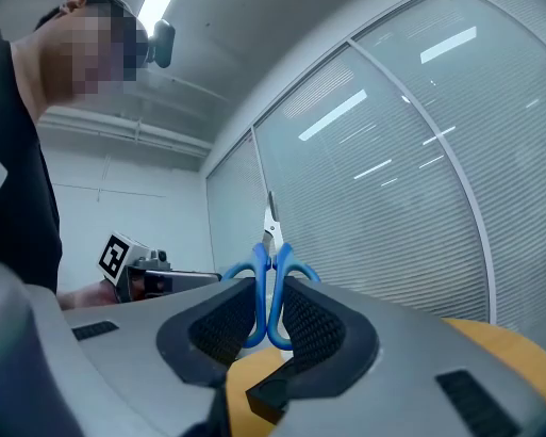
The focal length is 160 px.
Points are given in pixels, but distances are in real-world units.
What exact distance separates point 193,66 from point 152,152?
53.23 inches

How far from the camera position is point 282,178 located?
3.737 feet

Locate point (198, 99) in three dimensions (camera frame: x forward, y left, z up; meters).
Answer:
(1.895, 1.125, 1.758)

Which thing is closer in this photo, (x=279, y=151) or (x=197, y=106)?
(x=279, y=151)

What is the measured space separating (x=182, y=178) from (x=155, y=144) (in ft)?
2.03

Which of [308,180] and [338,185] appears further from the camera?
[308,180]

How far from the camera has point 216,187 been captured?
1.85 meters

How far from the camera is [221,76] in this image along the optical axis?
1660 millimetres

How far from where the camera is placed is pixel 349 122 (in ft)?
2.56

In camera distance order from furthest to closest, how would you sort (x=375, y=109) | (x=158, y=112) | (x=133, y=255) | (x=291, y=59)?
(x=158, y=112) → (x=291, y=59) → (x=375, y=109) → (x=133, y=255)

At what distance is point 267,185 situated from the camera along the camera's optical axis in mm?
1245

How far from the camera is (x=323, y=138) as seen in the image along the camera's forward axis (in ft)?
2.98

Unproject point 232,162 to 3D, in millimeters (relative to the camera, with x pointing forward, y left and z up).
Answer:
(1626, 435, 596)

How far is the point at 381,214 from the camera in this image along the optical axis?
0.69 m

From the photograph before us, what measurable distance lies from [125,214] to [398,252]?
2.49m

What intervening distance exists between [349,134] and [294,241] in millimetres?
739

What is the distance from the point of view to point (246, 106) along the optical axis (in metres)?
1.47
